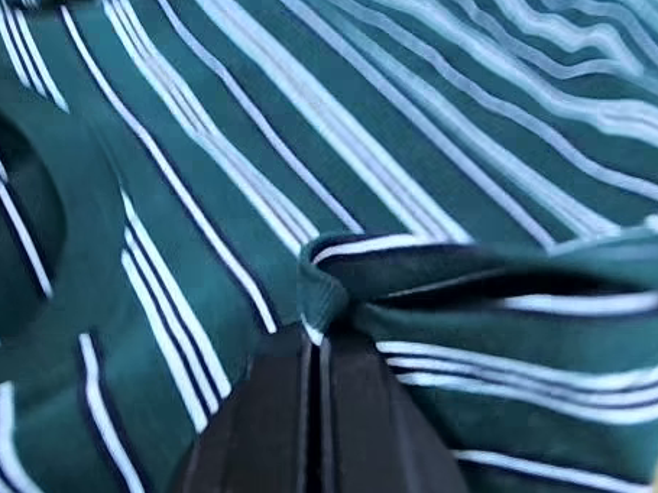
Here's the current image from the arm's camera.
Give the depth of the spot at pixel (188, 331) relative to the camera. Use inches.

4.2 in

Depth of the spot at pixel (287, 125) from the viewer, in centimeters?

15.3 cm

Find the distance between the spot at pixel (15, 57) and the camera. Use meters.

0.173 m

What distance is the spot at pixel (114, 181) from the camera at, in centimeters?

13.5 cm

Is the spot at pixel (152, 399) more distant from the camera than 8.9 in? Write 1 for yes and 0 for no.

0

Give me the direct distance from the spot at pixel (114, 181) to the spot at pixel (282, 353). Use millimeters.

87 mm

